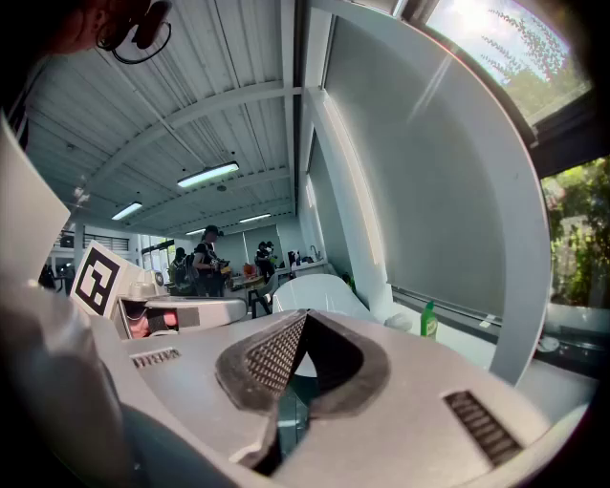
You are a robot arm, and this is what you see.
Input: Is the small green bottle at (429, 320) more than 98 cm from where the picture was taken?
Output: no
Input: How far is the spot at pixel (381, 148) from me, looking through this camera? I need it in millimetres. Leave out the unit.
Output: 663
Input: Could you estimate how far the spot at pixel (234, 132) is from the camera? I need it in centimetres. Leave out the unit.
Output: 174.3
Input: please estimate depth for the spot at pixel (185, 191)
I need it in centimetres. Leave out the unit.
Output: 280.7
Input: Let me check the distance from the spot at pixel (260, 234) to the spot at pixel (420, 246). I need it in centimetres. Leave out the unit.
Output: 475.4
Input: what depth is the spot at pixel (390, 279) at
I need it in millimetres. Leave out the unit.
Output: 878
